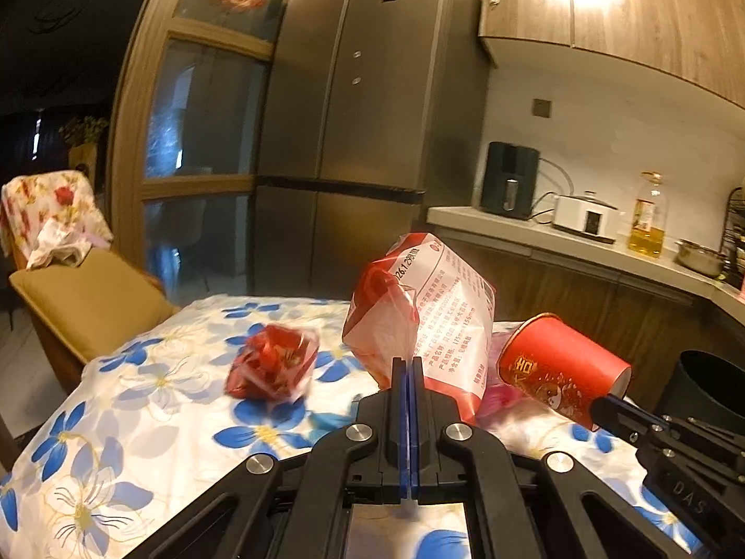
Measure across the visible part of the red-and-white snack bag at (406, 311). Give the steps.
Actual size ≈ 6.8 cm
Edge pixels: (354, 291), (490, 344)
Apparent size = √((490 - 354)² + (344 - 291)²) = 146 px
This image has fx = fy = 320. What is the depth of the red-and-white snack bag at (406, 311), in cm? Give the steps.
Depth = focal length × actual size / apparent size = 320 × 6.8 / 146 = 14.9 cm
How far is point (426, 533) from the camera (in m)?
0.18
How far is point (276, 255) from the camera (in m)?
1.19
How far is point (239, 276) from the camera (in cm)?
132.8
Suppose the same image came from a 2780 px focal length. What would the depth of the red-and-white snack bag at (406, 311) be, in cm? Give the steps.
Depth = focal length × actual size / apparent size = 2780 × 6.8 / 146 = 129.5 cm
